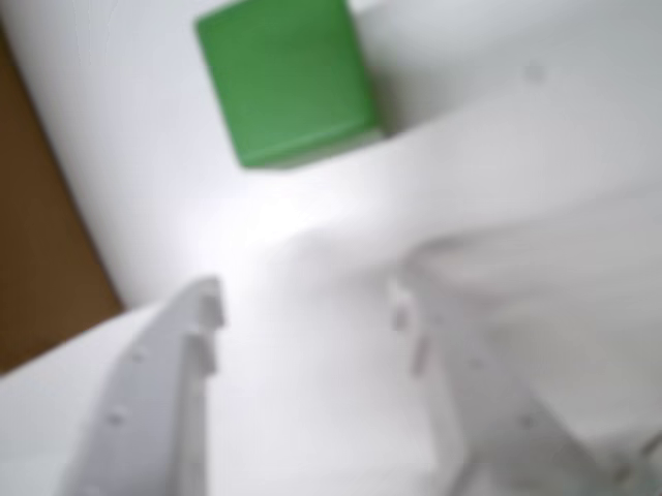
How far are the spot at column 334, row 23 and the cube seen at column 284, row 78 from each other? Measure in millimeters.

about 11 mm

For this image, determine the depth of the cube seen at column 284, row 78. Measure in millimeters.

about 128 mm

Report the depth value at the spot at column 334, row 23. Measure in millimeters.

about 124 mm

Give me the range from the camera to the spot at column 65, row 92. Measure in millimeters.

about 171 mm

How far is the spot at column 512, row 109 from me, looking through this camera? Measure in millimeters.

about 154 mm

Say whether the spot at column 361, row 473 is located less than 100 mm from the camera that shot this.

no

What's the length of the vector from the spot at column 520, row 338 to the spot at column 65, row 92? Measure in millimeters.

about 97 mm

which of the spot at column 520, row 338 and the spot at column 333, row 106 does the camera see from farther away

the spot at column 520, row 338

